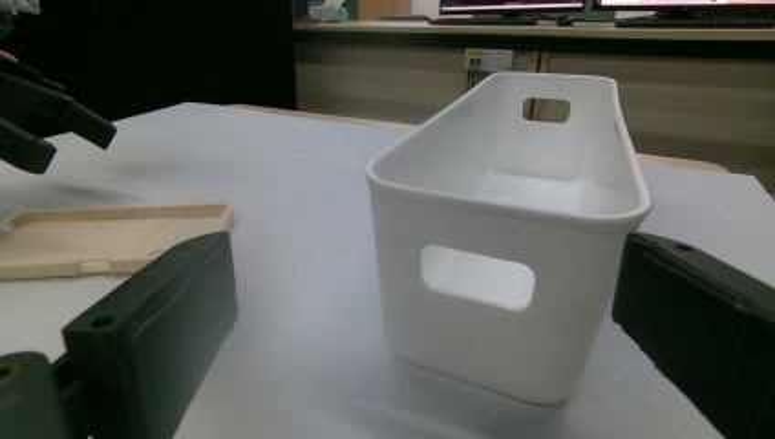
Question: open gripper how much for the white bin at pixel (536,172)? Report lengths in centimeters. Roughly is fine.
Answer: 9 cm

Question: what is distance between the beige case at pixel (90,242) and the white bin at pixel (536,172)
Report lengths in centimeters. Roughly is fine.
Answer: 37 cm

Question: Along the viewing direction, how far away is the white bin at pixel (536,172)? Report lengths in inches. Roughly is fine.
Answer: 15 in

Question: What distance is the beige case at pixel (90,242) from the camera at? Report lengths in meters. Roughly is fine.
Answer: 0.29 m

